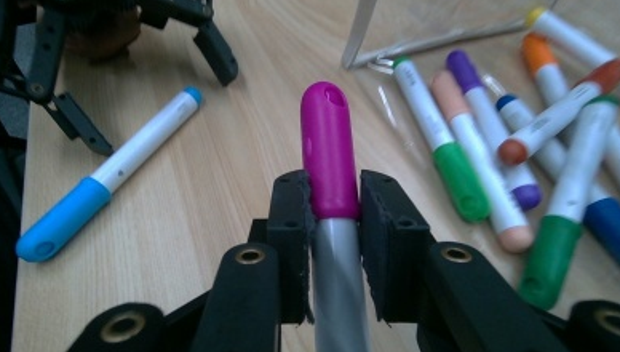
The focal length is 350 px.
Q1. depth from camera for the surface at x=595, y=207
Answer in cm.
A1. Around 18.1 cm

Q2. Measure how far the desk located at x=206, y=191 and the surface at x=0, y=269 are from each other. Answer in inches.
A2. Around 4.9 in

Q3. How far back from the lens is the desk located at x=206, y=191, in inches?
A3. Around 7.8 in

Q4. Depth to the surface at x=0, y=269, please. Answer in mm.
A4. Around 194 mm

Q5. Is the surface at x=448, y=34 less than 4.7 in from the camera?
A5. No

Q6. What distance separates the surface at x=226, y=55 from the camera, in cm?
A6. Around 23.6 cm

